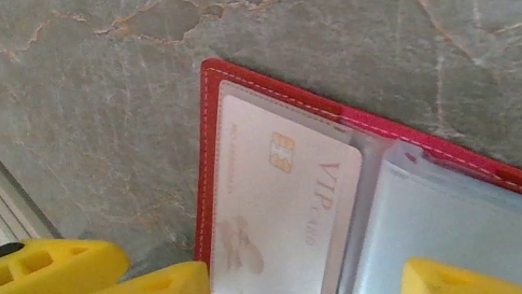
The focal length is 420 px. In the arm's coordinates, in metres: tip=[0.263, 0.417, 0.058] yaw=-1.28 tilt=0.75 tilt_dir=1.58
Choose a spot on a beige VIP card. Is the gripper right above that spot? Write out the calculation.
Beige VIP card: at (286, 177)
Going straight down, the gripper lands at: (370, 230)
Error right in the picture ≈ -0.030 m
Error up in the picture ≈ 0.007 m
Picture right, in the arm's axes = (cos(yaw), sin(yaw)) = (cos(-1.28), sin(-1.28)) = (0.287, -0.958)
Picture up, in the arm's axes = (-sin(yaw), cos(yaw)) = (0.958, 0.287)
Move = error right × picture right + error up × picture up = -0.030 × (0.287, -0.958) + 0.007 × (0.958, 0.287) = (-0.002, 0.031) m
Goal = tip + move = (0.263, 0.417) + (-0.002, 0.031) = (0.261, 0.448) m
Length of the move = √((-0.002)² + 0.031²) = 0.031 m
Lined up (within 0.02 m)? 0.031 ≥ 0.02, so no
